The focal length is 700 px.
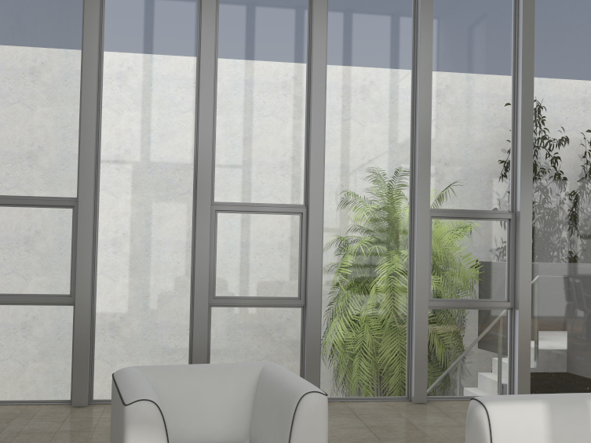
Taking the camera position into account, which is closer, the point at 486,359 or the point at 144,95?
the point at 144,95

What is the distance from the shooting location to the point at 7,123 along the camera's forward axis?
5455 mm

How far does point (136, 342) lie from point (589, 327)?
12.8 feet

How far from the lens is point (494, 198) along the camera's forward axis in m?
6.06

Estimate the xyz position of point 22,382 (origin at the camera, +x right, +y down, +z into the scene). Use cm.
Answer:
(-214, 126, 541)

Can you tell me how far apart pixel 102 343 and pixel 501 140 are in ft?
12.4

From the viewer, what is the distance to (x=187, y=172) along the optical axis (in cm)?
566

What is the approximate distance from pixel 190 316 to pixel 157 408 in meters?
3.03

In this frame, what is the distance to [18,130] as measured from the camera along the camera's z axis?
17.9ft

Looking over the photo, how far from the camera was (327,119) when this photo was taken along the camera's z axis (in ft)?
19.2

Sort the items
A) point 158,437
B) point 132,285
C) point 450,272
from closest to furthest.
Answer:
1. point 158,437
2. point 132,285
3. point 450,272

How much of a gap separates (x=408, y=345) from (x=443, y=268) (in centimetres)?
72

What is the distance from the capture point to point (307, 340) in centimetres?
565

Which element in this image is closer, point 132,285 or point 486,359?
point 132,285

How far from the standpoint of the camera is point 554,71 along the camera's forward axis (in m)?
6.18

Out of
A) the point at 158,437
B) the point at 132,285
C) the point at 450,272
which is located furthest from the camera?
the point at 450,272

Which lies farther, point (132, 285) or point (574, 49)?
point (574, 49)

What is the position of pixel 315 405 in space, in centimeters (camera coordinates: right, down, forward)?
(8, 74, 279)

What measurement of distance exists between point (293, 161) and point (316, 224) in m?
0.57

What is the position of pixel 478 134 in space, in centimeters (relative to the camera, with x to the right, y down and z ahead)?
(158, -75, 605)

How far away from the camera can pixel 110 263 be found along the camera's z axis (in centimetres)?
554

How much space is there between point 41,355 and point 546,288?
4.27 metres

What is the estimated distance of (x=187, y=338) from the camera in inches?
221
